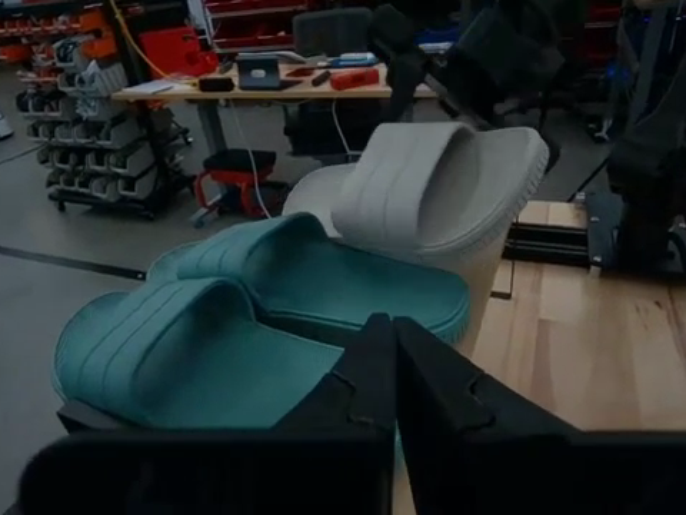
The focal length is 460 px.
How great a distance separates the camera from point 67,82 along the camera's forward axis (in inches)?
108.27

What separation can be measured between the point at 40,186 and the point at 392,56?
14.336ft

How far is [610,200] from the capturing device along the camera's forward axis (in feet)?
2.240

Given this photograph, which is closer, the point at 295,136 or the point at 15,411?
the point at 15,411

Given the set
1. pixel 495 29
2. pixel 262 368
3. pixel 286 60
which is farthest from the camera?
pixel 286 60

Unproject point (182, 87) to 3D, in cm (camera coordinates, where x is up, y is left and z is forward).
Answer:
(90.2, 85.9, 247.3)

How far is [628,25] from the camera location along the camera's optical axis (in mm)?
2443

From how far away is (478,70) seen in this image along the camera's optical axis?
36.1 centimetres

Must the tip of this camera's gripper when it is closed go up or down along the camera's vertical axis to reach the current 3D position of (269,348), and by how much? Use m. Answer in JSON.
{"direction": "down", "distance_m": 0.037}

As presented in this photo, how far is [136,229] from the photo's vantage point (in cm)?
296.4

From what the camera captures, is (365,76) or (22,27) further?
(22,27)

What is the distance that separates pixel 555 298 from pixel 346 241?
319 mm

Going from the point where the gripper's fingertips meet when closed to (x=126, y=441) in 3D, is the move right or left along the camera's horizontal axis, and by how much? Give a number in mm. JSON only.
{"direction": "left", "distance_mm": 28}

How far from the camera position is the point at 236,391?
0.261 m

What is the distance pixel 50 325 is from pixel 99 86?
1.371 metres

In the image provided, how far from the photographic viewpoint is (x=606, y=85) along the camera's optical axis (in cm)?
333.2

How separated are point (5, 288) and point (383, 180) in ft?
9.589

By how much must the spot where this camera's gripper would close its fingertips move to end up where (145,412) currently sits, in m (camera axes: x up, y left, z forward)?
(-0.063, 0.117, 0.137)

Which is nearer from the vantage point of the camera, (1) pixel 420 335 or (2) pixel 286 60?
(1) pixel 420 335

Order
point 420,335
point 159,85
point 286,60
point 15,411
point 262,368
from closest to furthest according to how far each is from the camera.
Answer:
point 420,335 → point 262,368 → point 15,411 → point 286,60 → point 159,85

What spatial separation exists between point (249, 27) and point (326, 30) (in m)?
2.867

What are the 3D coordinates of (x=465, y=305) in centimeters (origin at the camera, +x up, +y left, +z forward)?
(-3.2, -8.0, 30.4)

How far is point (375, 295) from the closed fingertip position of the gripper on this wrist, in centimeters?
21.7

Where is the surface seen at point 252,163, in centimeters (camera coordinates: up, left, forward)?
(54.8, 53.4, 273.0)

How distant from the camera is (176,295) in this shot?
281 millimetres

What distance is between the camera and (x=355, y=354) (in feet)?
0.273

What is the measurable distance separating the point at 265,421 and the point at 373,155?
0.222 m
